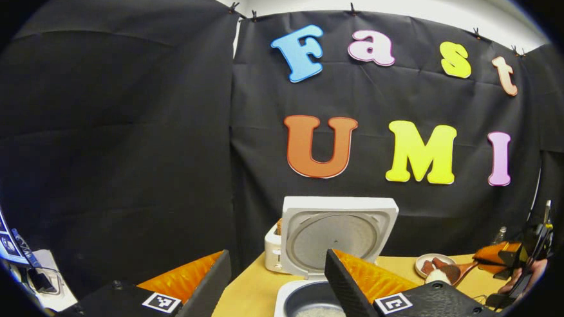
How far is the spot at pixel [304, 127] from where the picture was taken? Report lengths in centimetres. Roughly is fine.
The depth is 86 cm.

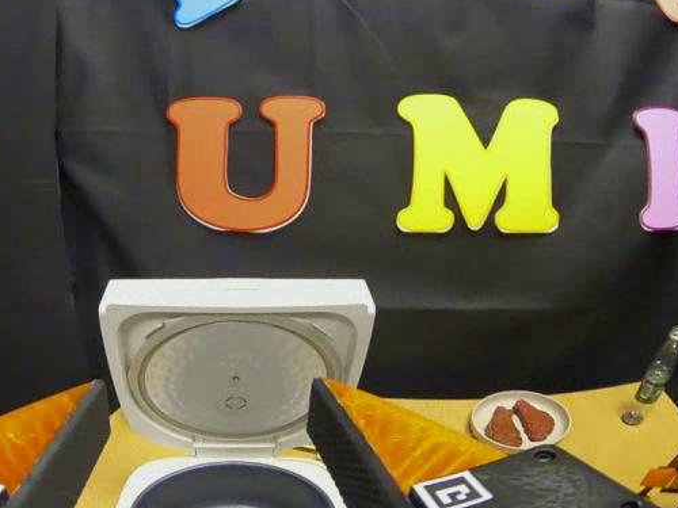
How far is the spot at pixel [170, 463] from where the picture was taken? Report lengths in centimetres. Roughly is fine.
The depth is 39 cm.

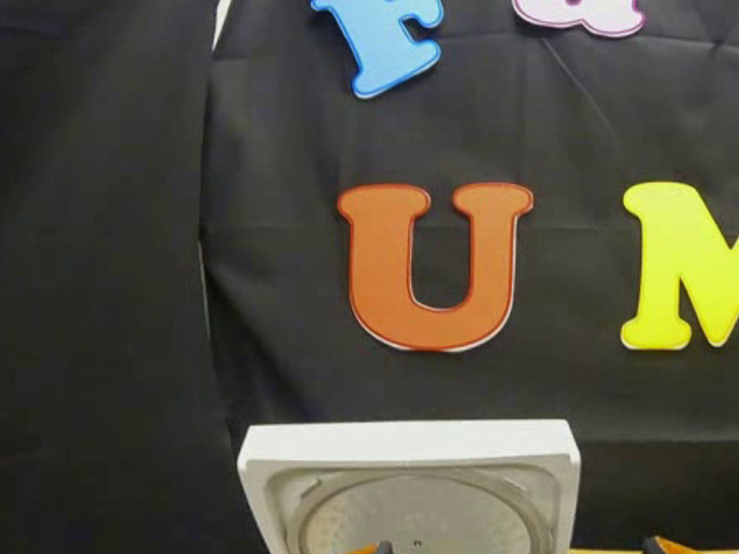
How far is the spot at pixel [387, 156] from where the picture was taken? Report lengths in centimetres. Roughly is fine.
The depth is 84 cm.

